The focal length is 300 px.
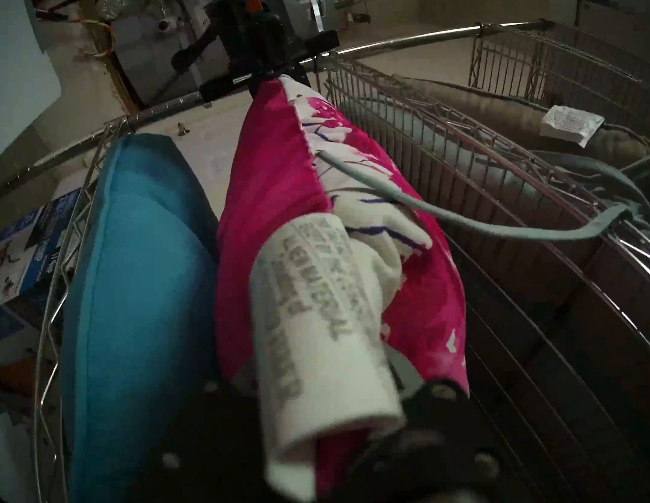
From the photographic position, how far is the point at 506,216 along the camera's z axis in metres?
0.259

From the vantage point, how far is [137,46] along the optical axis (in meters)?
1.437

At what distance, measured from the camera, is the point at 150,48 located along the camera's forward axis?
1479 millimetres

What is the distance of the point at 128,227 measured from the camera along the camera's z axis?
0.686 feet

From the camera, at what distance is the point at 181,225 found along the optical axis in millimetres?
258

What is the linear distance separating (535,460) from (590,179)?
15.36 inches

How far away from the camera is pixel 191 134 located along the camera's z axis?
5.214 feet

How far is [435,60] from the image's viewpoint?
1.795 metres

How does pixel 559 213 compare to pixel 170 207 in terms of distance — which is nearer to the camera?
pixel 559 213

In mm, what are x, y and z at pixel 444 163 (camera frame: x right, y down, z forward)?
(131, -97, 312)

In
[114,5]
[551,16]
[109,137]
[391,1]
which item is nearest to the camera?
[109,137]

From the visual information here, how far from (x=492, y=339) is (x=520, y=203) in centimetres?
19.8

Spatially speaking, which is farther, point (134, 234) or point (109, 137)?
point (109, 137)

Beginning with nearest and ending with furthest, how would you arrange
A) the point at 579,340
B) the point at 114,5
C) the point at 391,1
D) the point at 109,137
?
1. the point at 579,340
2. the point at 109,137
3. the point at 114,5
4. the point at 391,1

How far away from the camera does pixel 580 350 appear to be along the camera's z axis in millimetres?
227

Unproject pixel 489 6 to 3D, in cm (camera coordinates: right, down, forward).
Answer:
(123.6, -183.8, 181.8)

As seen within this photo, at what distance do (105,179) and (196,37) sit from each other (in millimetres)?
1905

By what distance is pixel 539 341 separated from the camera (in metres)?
0.277

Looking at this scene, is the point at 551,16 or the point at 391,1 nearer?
the point at 551,16

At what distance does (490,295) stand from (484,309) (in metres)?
0.029

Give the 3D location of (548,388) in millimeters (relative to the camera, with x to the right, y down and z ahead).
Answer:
(244, 151, 282)

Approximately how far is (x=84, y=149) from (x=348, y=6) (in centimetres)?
240.6

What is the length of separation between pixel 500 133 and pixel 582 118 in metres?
0.099
